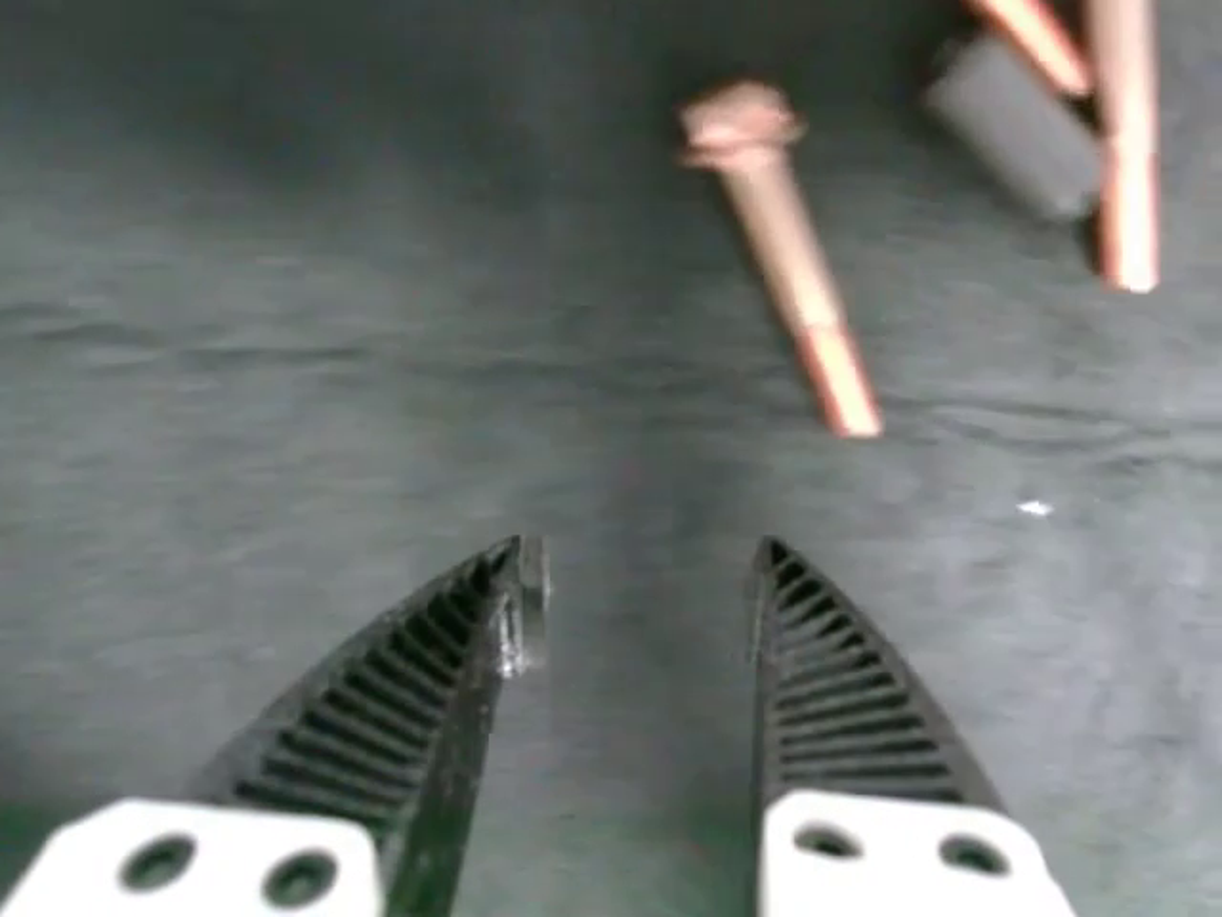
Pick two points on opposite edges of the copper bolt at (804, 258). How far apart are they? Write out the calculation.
Real size ≈ 6.6 cm
Edge pixels: (715, 92), (866, 373)
Apparent size = √((866 - 715)² + (373 - 92)²) = 319 px
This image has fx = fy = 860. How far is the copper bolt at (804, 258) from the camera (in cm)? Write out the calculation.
Distance = focal length · real size / apparent size = 860 · 6.6 / 319 = 17.8 cm
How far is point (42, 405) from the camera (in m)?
0.187
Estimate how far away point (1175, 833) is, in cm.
23.7
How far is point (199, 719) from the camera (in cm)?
21.9
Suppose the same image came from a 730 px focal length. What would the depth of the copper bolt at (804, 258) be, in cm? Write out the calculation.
Distance = focal length · real size / apparent size = 730 · 6.6 / 319 = 15.1 cm
